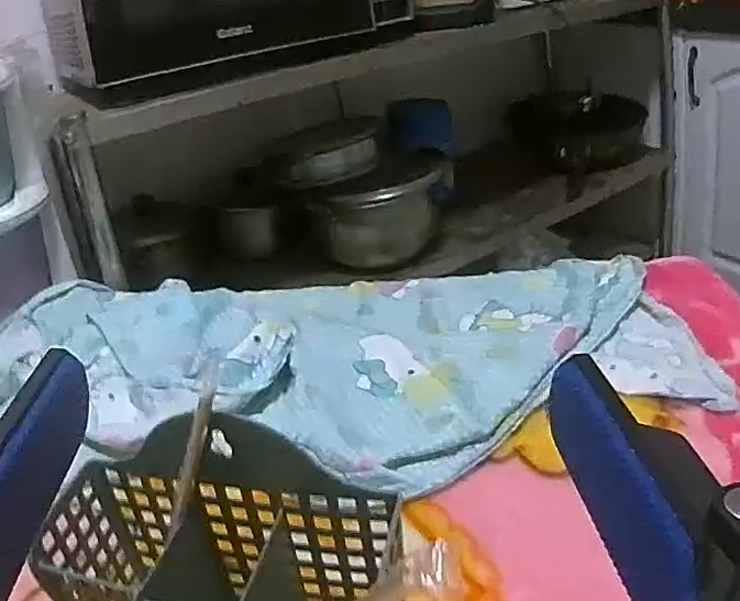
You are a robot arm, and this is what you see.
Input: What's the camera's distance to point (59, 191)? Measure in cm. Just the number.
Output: 89.8
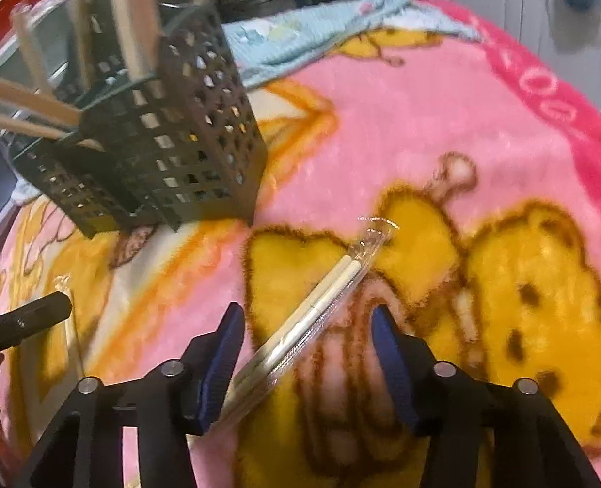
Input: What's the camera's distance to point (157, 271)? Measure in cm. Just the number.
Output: 17.9
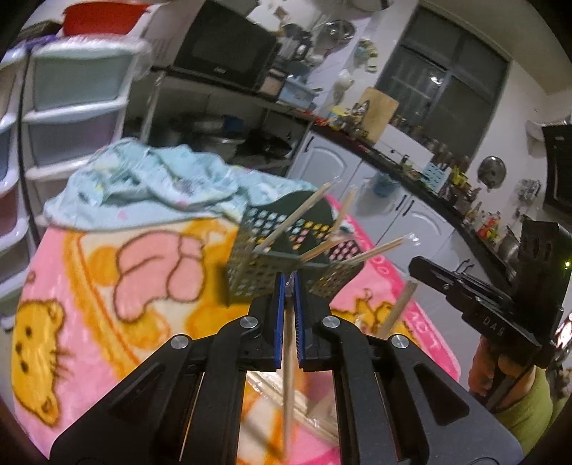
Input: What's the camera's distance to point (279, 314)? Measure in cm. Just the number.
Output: 8.4
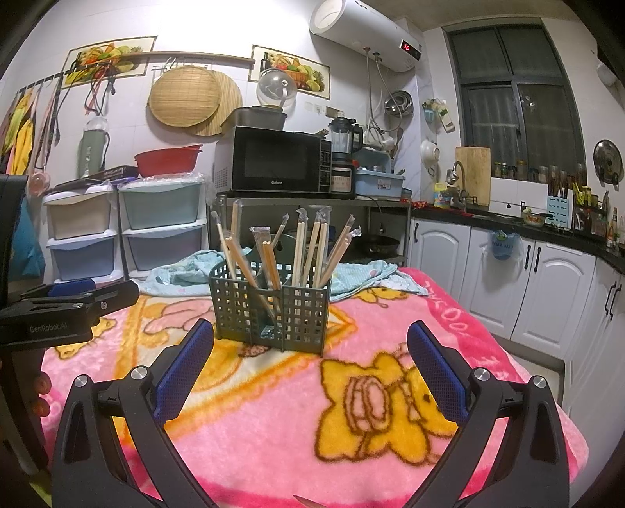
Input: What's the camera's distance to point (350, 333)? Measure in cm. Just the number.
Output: 38.9
